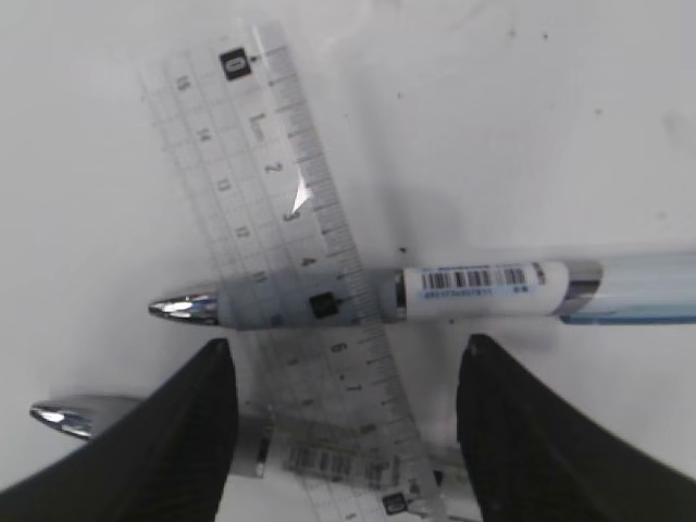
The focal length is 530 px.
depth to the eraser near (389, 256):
Not in frame
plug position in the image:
Not in view
